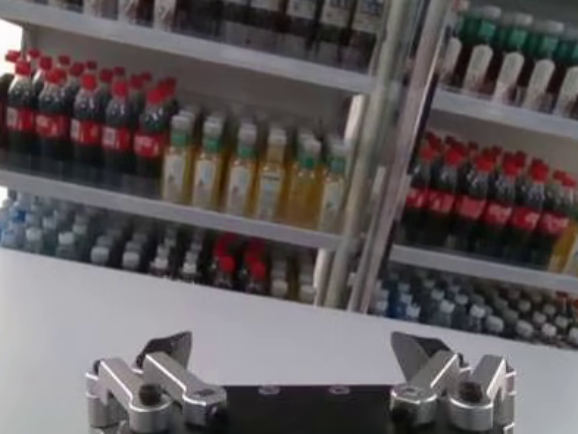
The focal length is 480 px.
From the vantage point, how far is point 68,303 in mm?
485

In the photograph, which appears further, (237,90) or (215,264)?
(237,90)

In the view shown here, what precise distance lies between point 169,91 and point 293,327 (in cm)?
80.9

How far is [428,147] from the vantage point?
3.741ft

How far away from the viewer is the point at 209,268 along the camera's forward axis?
1194mm

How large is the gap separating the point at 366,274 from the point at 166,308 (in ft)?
1.982

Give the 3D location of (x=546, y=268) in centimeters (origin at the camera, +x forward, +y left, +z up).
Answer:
(121.9, -63.7, -12.8)

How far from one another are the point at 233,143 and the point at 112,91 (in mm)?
289

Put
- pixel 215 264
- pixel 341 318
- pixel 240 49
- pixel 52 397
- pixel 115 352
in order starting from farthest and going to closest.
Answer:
1. pixel 215 264
2. pixel 240 49
3. pixel 341 318
4. pixel 115 352
5. pixel 52 397

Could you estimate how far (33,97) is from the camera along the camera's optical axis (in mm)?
1026

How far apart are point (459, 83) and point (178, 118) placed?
2.127 feet

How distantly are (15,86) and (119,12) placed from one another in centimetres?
27.9

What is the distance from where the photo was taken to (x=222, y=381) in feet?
1.406

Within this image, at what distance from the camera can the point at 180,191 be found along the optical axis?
1.098 meters

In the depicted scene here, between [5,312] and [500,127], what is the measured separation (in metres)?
1.399

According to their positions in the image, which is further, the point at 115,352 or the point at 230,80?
the point at 230,80

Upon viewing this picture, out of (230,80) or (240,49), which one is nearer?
(240,49)

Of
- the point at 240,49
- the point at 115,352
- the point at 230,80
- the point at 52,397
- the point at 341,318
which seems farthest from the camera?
the point at 230,80

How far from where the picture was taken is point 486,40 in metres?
1.108

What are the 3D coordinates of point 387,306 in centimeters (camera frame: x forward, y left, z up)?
(127.1, -25.5, -23.4)

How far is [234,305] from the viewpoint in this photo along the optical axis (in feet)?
1.845

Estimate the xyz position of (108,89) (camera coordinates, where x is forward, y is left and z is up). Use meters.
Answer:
(1.070, 0.409, 0.287)

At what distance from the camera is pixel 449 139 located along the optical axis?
1373mm
